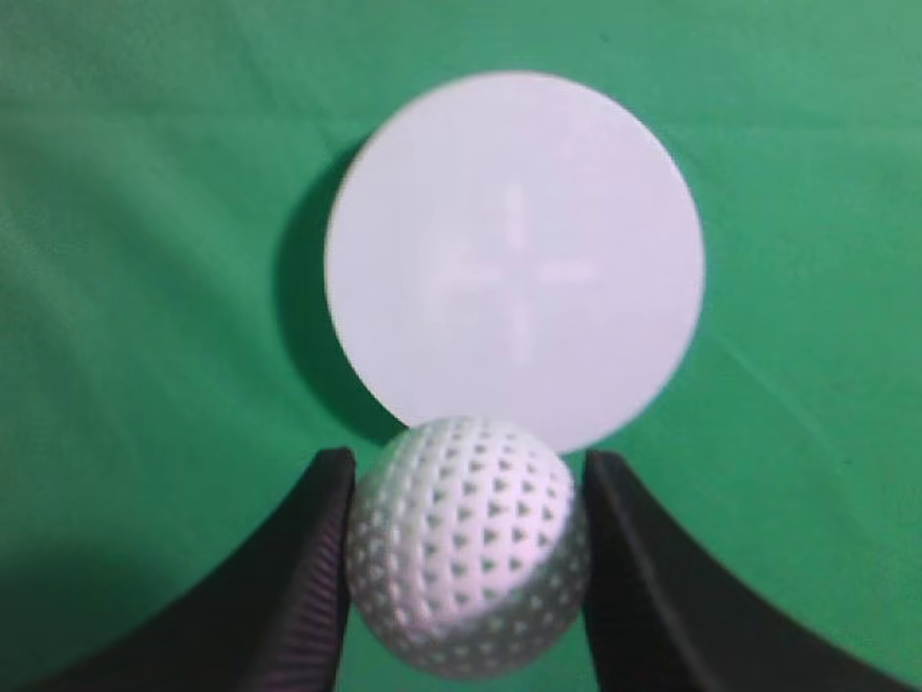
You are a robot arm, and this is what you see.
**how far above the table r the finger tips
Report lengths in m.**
0.115 meters.

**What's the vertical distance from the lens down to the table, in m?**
0.232 meters.

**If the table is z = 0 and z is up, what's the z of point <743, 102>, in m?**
0.000 meters.

